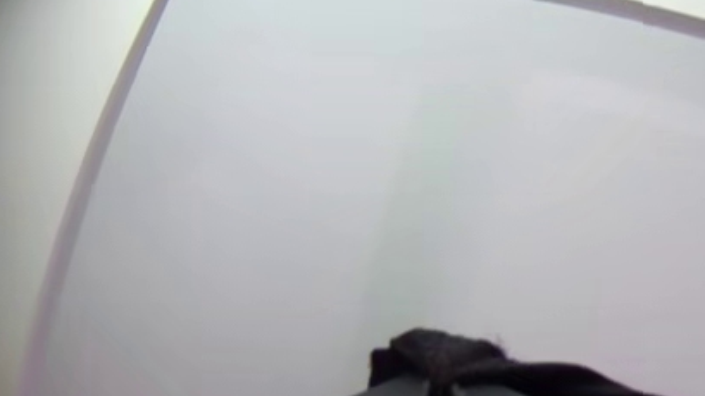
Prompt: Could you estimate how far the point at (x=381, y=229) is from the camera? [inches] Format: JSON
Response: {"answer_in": 30.1}

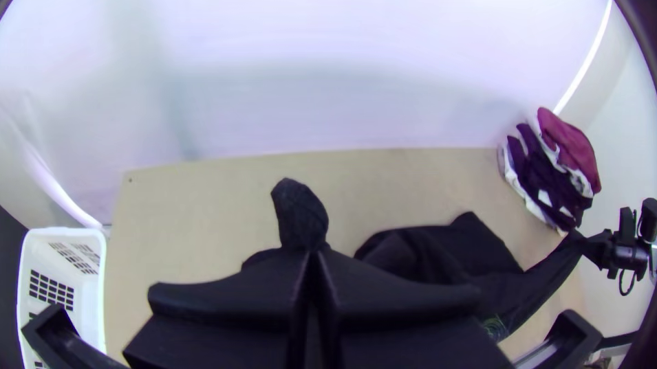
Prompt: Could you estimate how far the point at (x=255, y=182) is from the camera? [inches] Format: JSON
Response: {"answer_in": 16.0}

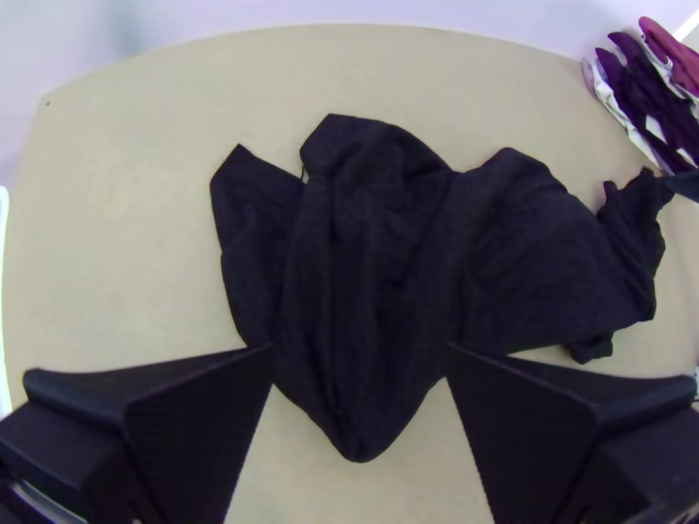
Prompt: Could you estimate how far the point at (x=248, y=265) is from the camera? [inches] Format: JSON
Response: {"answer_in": 9.9}

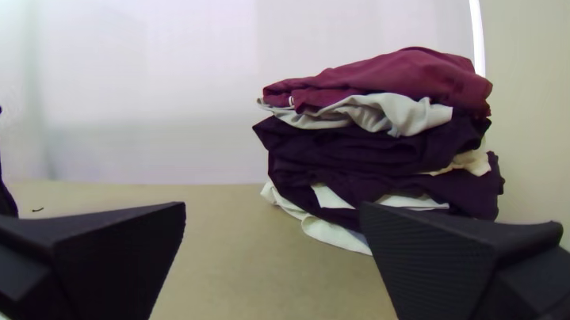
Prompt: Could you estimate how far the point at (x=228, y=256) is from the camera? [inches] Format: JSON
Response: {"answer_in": 12.9}

